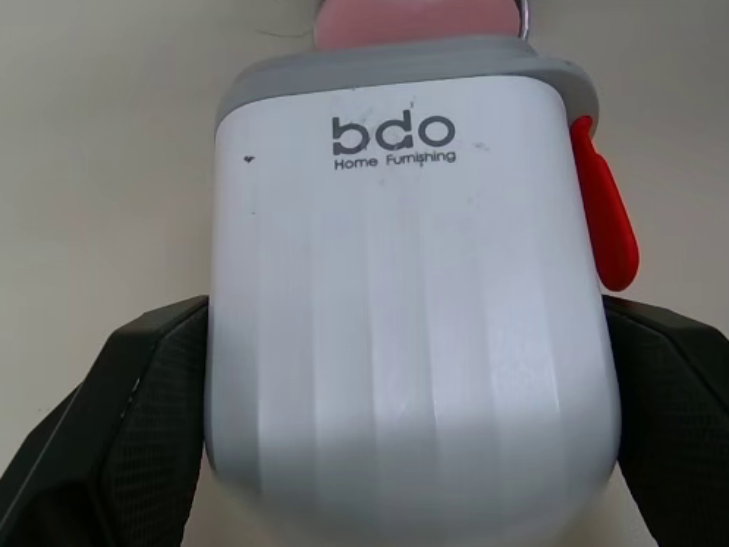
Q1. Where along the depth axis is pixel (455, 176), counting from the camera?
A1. Maybe 87 millimetres.

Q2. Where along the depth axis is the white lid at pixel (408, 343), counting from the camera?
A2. Maybe 76 millimetres.

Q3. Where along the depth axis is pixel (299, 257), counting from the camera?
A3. Maybe 83 millimetres.

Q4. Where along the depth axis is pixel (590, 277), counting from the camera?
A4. Maybe 84 millimetres.

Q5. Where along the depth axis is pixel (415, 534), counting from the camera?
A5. Maybe 70 millimetres.

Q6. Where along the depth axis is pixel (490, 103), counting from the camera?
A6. Maybe 91 millimetres.

